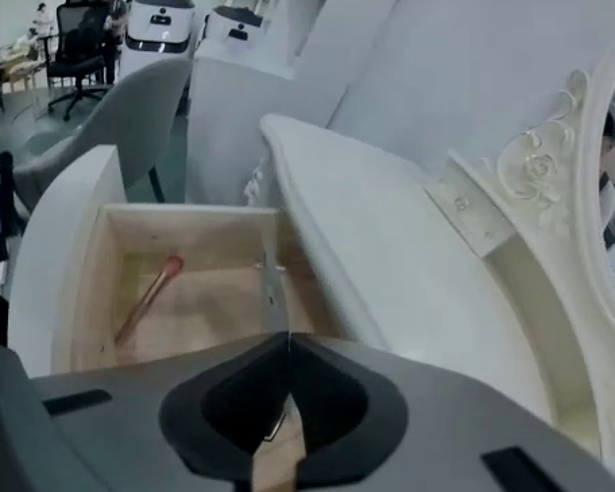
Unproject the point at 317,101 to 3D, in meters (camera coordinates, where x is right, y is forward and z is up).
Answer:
(0.051, 0.740, 0.607)

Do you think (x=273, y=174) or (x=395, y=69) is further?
(x=395, y=69)

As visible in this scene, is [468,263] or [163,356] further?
[468,263]

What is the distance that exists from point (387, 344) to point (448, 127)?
576 mm

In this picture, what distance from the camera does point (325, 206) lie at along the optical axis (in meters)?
0.181

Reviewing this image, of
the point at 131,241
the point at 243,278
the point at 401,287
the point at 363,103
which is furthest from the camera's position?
the point at 363,103

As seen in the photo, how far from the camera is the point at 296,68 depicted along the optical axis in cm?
59.8

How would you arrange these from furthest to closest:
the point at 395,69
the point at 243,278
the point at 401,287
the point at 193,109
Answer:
the point at 193,109 > the point at 395,69 > the point at 243,278 > the point at 401,287

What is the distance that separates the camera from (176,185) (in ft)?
3.548

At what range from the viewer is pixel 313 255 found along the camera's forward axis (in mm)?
157

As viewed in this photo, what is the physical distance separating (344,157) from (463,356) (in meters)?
0.279

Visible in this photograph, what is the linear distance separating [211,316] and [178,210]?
119mm

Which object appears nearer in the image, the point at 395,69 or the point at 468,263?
the point at 468,263

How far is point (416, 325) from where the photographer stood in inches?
5.42

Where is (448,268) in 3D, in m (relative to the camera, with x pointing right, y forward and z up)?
(0.167, 0.217, -0.029)

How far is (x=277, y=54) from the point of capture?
92.1 cm

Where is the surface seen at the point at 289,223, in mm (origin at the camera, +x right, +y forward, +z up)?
(-23, 256, 29)

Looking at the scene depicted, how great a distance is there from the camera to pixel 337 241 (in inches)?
6.17

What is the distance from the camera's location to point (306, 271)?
302 millimetres

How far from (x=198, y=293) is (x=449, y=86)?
0.728m

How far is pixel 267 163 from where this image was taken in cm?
30.6

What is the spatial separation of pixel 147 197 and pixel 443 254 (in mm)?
1332

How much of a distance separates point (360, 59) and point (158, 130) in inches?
31.32
